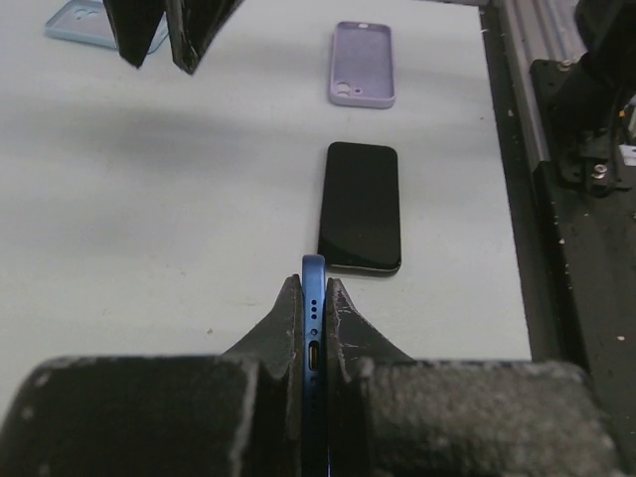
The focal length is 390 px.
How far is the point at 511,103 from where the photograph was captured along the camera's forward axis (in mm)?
459

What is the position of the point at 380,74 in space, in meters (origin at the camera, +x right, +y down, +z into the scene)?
(0.070, -0.200, 0.460)

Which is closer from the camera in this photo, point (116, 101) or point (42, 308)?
point (42, 308)

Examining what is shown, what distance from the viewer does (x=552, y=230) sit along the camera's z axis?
0.354 metres

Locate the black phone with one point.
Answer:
(360, 204)

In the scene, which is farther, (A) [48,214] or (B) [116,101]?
(B) [116,101]

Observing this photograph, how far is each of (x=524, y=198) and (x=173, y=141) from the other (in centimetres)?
36.0

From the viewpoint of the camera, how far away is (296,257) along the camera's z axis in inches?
13.10

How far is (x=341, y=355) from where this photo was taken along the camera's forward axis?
0.281 ft

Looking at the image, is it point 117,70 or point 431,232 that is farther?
point 117,70

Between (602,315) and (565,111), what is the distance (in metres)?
0.217

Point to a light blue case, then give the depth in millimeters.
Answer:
(84, 23), 505 millimeters

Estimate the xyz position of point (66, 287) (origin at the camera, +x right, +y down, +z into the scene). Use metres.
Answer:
(-0.208, 0.037, 0.313)

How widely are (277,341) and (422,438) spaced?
6.4 cm

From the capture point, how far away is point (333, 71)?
1.495 ft

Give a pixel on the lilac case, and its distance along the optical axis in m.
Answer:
[363,65], 0.469 m

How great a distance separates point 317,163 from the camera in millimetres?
390

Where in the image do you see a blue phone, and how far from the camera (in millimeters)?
[313, 338], 115 millimeters

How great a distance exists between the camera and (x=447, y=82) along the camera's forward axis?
463mm

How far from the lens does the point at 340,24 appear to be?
0.508 m

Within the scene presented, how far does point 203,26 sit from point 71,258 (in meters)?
0.226
